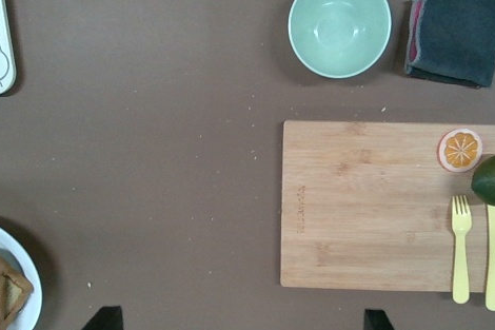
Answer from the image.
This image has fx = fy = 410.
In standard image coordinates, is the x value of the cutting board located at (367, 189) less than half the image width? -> no
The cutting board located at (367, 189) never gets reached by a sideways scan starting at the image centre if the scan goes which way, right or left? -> left
